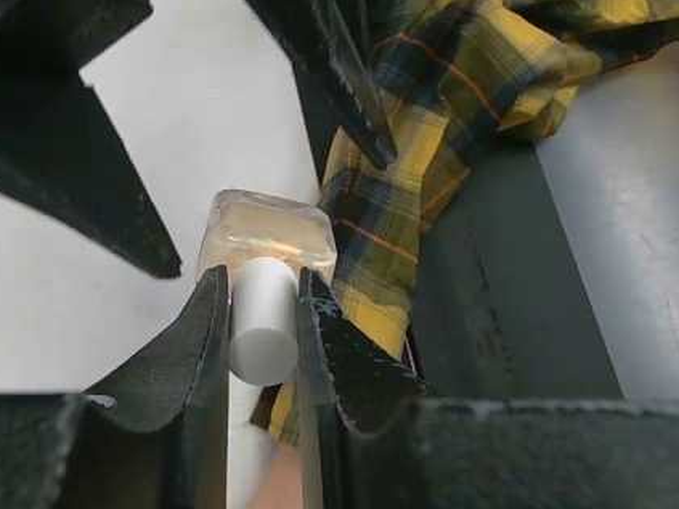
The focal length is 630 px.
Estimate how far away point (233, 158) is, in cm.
47.9
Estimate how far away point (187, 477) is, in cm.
5.3
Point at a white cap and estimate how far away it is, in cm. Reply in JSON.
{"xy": [262, 347], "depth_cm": 12.8}
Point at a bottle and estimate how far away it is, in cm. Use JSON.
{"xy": [265, 235], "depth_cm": 15.4}
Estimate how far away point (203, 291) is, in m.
0.13
